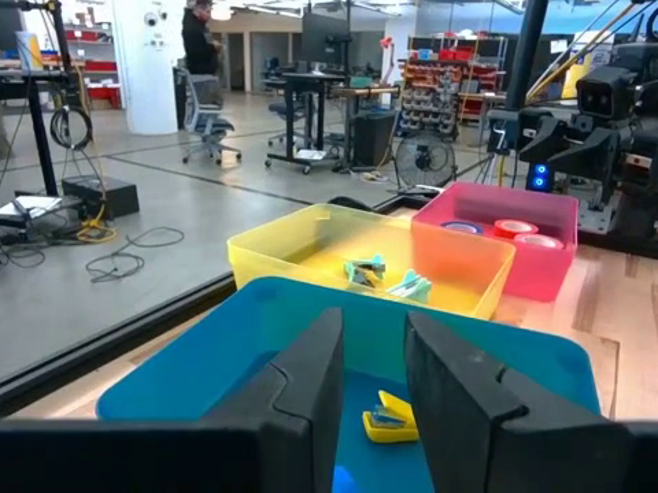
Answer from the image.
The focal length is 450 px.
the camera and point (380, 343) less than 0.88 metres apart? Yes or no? Yes.
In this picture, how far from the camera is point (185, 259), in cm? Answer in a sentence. In this image, the depth of point (185, 259) is roughly 285.5 centimetres.
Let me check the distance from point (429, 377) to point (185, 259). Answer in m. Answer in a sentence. Measured in 3D, the distance from point (429, 377) to point (185, 259) is 2.925 metres.
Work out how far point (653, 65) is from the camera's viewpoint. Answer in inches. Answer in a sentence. The camera sees point (653, 65) at a depth of 19.2 inches.
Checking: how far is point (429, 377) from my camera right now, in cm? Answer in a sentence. Point (429, 377) appears at a camera distance of 8.5 centimetres.
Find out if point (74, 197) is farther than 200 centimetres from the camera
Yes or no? Yes.
